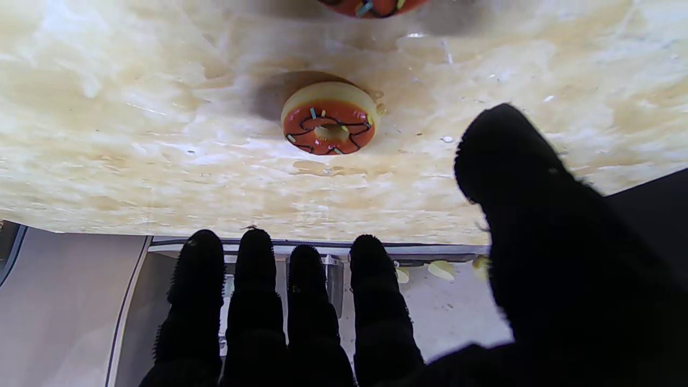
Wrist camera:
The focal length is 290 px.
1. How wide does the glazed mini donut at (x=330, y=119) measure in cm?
4.6
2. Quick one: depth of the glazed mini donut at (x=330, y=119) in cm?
13.4
